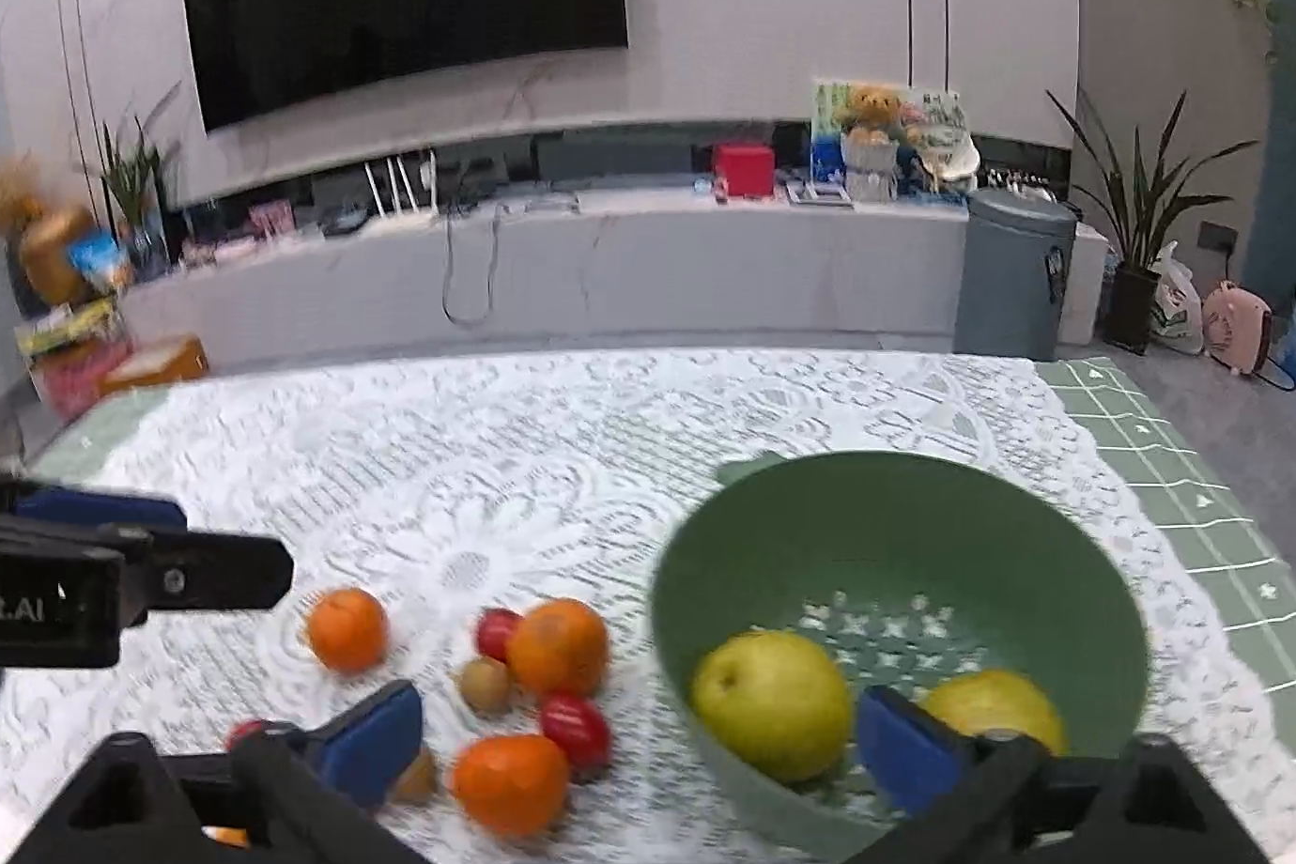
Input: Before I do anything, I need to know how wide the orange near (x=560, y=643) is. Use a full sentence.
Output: The span of the orange near (x=560, y=643) from edge to edge is 1.7 inches.
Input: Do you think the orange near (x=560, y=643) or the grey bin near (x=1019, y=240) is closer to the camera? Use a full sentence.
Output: Of the orange near (x=560, y=643) and the grey bin near (x=1019, y=240), nearest the camera position is the orange.
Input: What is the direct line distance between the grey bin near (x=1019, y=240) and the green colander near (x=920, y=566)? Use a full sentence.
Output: The distance from the grey bin near (x=1019, y=240) to the green colander near (x=920, y=566) is 49.0 inches.
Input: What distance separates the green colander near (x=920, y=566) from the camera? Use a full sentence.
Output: In this image, the depth of the green colander near (x=920, y=566) is roughly 13.2 inches.
